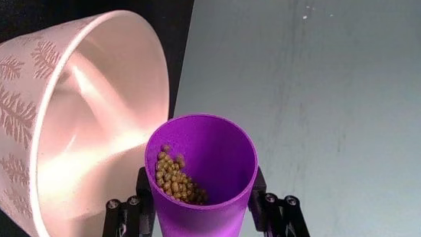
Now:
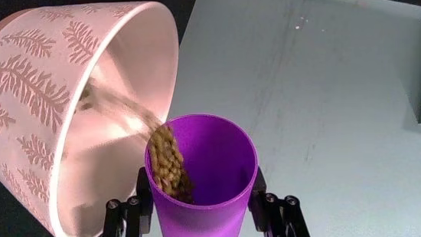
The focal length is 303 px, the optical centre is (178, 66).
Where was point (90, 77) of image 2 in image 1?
[85, 96]
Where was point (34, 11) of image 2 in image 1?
[11, 41]
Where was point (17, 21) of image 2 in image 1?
out of view
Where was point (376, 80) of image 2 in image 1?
[398, 57]
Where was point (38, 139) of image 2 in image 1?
[14, 157]
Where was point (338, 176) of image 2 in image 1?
[376, 163]
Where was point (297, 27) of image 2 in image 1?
[305, 17]
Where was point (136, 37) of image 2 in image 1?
[118, 50]
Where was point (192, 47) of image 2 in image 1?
[202, 55]
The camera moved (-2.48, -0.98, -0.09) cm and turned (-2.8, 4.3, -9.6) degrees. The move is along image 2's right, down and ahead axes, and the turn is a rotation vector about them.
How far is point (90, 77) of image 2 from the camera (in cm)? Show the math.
Same point in image 1: (85, 96)
Lens distortion: small
Corrected for the turn = (85, 96) rotated by (2.8, -4.3, 9.6) degrees = (57, 64)
Shift in x = 57 - 90 = -33 px
Pixels from centre = 57 - 178 = -121 px
Depth = (focal length * move right - pixels from centre * move ahead) / shift = (303 * (-2.48) - (-121) * (-0.09)) / (-33) = (-751.44 - 10.89) / (-33) = -762.33 / (-33) = 23.1 cm
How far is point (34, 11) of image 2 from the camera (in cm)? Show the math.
Same point in image 1: (11, 41)
Lens distortion: small
Corrected for the turn = (11, 41) rotated by (2.8, -4.3, 9.6) degrees = (-13, -6)
Shift in x = -13 - 34 = -47 px
Pixels from centre = -13 - 178 = -191 px
Depth = (focal length * move right - pixels from centre * move ahead) / shift = (303 * (-2.48) - (-191) * (-0.09)) / (-47) = (-751.44 - 17.19) / (-47) = -768.63 / (-47) = 16.4 cm
